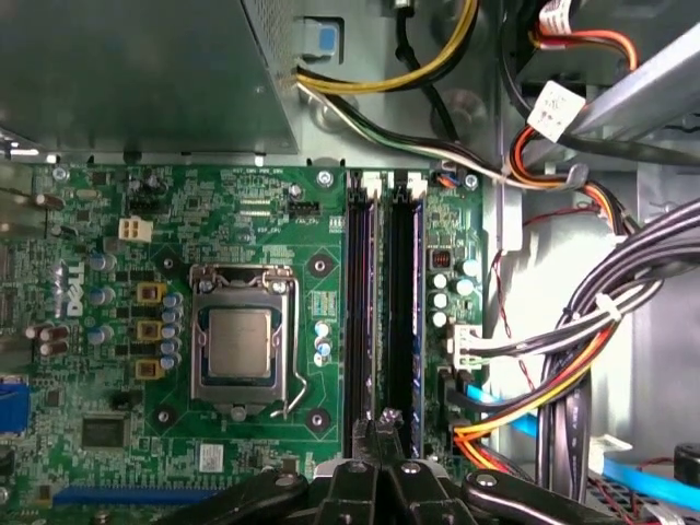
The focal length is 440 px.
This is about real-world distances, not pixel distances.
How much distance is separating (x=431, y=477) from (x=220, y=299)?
14.0cm

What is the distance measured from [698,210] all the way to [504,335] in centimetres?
10.3

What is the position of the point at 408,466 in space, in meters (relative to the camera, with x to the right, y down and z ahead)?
(0.015, 0.049, 0.107)

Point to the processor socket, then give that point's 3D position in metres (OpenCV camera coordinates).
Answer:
(238, 345), at (-0.052, 0.037, 0.207)

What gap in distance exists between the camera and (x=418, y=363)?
0.188 meters

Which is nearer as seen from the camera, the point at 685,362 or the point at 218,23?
the point at 218,23

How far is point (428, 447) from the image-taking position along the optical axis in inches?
8.06

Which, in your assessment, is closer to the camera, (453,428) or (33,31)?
(33,31)

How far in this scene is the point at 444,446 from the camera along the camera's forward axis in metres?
0.209

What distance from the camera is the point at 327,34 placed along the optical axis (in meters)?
0.229

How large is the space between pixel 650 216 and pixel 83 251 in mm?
255

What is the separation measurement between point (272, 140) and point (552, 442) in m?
0.176

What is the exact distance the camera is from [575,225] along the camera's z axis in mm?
231

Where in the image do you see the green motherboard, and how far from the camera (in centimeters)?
[132, 197], 21.4 centimeters

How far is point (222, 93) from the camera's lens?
15.4cm

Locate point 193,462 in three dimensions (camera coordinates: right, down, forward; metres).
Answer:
(-0.076, 0.095, 0.210)

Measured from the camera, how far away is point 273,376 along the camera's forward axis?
0.679 ft

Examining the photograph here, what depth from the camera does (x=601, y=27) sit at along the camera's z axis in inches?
6.80

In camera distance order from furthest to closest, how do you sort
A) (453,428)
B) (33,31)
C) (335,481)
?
(453,428)
(33,31)
(335,481)

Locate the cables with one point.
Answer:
(512, 348)
